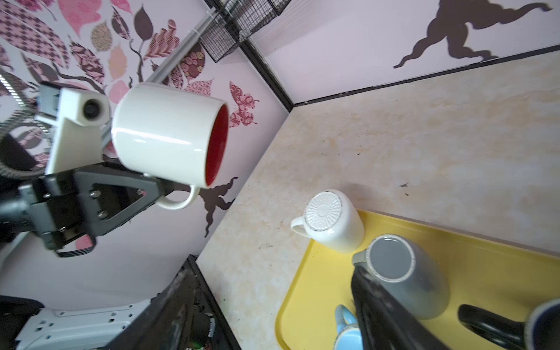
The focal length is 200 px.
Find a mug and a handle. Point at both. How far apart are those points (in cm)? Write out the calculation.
Mug: pixel (329, 222), depth ≈ 32.8 cm
Handle: pixel (498, 330), depth ≈ 17.0 cm
Difference across the image ≈ 11.0 cm
Depth difference = 32.8 - 17.0 = 15.8 cm
Distance = sqrt(difference across the image^2 + depth difference^2) = sqrt(11.0^2 + 15.8^2) = 19.3 cm
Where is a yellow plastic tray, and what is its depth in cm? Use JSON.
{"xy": [502, 278], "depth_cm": 23.4}
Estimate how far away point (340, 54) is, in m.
0.615
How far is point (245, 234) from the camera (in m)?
0.605
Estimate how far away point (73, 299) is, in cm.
57.2
